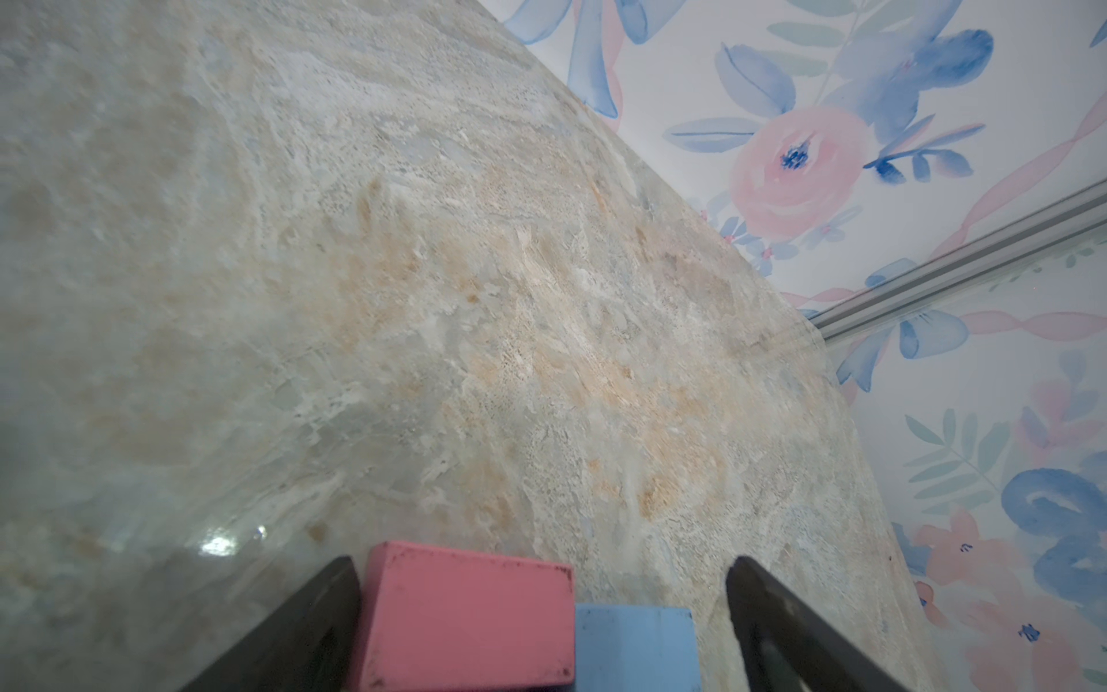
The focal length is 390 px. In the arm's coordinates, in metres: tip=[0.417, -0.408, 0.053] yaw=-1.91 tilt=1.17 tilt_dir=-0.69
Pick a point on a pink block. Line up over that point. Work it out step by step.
Pink block: pixel (468, 617)
Where the gripper would land: (496, 578)
Error right in the picture ≈ -0.007 m
Error up in the picture ≈ -0.009 m
Picture right, in the arm's axes = (cos(yaw), sin(yaw)) = (cos(-1.91), sin(-1.91)) = (-0.333, -0.943)
Picture up, in the arm's axes = (-sin(yaw), cos(yaw)) = (0.943, -0.333)
Move = error right · picture right + error up · picture up = -0.007 · (-0.333, -0.943) + (-0.009) · (0.943, -0.333) = (-0.006, 0.010) m
Target = tip + move = (0.417, -0.408) + (-0.006, 0.010) = (0.411, -0.398) m
Length of the move = √((-0.006)² + 0.010²) = 0.012 m
Lined up before moving (within 0.02 m)? 0.012 < 0.02, so yes
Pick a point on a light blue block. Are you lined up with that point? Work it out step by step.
Light blue block: pixel (635, 647)
Where the gripper would land: (496, 578)
Error right in the picture ≈ 0.055 m
Error up in the picture ≈ -0.017 m
Picture right, in the arm's axes = (cos(yaw), sin(yaw)) = (cos(-1.91), sin(-1.91)) = (-0.333, -0.943)
Picture up, in the arm's axes = (-sin(yaw), cos(yaw)) = (0.943, -0.333)
Move = error right · picture right + error up · picture up = 0.055 · (-0.333, -0.943) + (-0.017) · (0.943, -0.333) = (-0.034, -0.046) m
Target = tip + move = (0.417, -0.408) + (-0.034, -0.046) = (0.383, -0.454) m
Length of the move = √((-0.034)² + (-0.046)²) = 0.057 m
Lined up (within 0.02 m)? 0.057 ≥ 0.02, so no
